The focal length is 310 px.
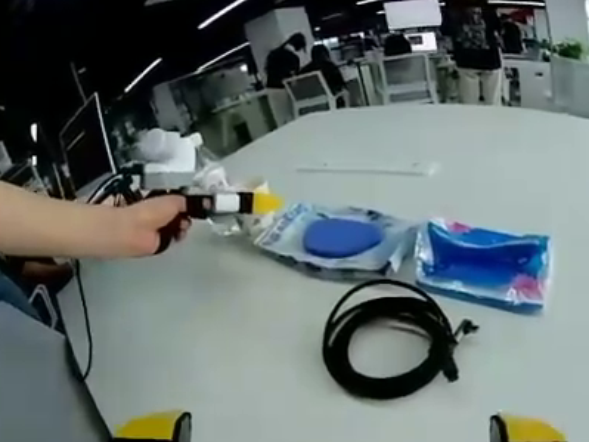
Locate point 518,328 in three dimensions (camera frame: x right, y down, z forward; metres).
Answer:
(0.187, 0.083, 0.199)

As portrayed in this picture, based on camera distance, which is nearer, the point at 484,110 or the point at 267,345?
the point at 267,345

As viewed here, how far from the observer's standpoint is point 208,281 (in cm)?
41.5

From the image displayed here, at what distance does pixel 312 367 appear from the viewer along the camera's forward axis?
24.3 centimetres

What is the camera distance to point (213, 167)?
0.47m

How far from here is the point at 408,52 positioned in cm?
230.2

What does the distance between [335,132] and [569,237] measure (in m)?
0.71

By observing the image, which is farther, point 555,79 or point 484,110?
point 555,79

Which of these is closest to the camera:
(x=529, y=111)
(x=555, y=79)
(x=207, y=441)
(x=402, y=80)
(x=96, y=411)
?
(x=207, y=441)

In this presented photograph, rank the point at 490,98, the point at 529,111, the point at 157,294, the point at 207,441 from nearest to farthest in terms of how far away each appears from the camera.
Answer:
the point at 207,441 → the point at 157,294 → the point at 529,111 → the point at 490,98

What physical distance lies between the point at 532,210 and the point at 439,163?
0.21m

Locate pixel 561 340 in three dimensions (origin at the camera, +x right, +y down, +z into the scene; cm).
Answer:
(21.7, 8.7, 17.0)

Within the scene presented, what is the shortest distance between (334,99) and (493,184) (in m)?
2.91

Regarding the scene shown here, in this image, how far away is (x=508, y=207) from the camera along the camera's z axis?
0.34 m

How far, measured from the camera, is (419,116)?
0.84 meters

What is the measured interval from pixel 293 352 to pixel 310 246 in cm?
14.8

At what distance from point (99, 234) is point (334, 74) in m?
3.27

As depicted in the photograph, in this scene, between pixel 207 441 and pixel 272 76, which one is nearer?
pixel 207 441

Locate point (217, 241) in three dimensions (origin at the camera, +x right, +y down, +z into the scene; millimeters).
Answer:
(-129, 31, 512)

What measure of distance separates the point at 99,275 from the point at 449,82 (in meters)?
3.15

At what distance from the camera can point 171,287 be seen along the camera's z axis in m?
0.44

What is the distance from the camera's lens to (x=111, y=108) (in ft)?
14.38

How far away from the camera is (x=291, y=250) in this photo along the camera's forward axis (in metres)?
0.40
